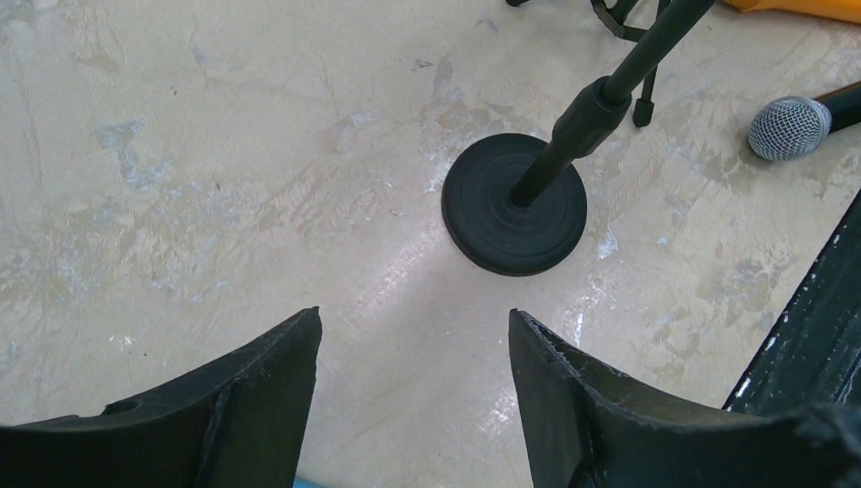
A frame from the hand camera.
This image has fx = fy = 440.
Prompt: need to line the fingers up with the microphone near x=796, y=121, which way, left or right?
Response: Right.

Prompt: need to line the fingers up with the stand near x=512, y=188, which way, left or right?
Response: Right.

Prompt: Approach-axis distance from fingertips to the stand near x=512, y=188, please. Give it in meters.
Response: Around 0.163 meters.

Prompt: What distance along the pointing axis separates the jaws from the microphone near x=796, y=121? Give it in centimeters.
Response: Around 21.1 centimeters.

